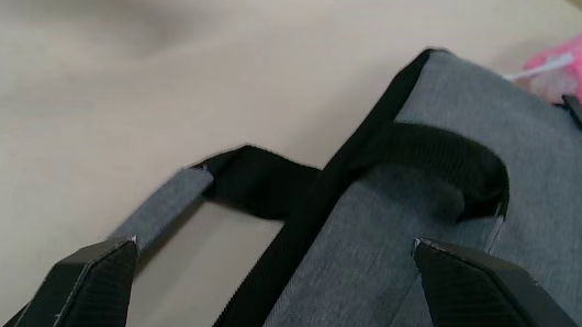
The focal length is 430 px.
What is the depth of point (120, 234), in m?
0.155
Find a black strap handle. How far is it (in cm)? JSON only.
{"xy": [438, 151], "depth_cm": 15.1}
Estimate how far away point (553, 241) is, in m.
0.150
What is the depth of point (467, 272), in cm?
8.0
